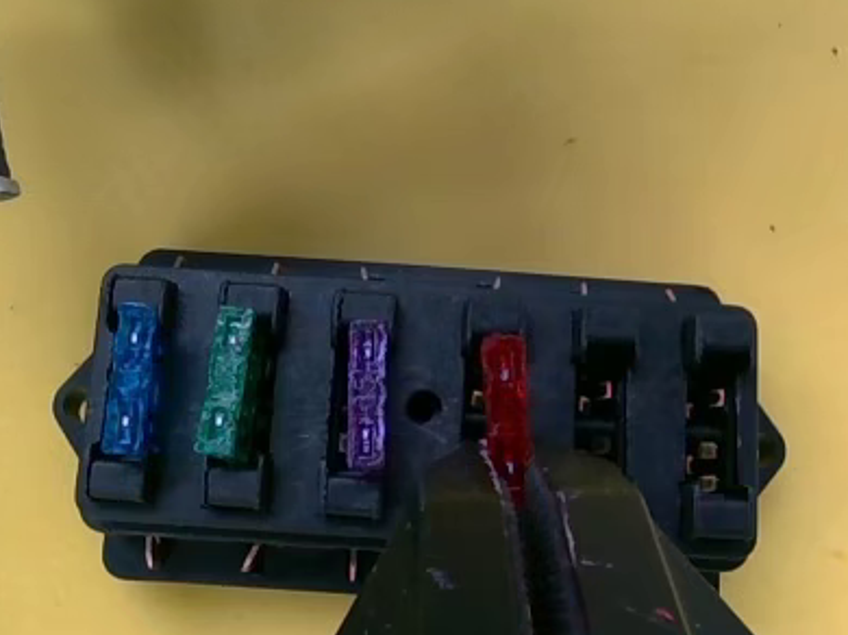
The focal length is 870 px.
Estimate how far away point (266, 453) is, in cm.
11.2
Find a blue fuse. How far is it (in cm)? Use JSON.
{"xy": [133, 381], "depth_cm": 10.9}
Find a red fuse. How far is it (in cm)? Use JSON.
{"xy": [505, 349], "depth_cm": 11.1}
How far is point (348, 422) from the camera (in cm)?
11.0
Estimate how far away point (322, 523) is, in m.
0.111
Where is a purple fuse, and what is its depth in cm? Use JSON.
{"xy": [366, 446], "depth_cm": 10.8}
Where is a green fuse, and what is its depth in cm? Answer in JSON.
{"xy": [235, 359], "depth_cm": 10.9}
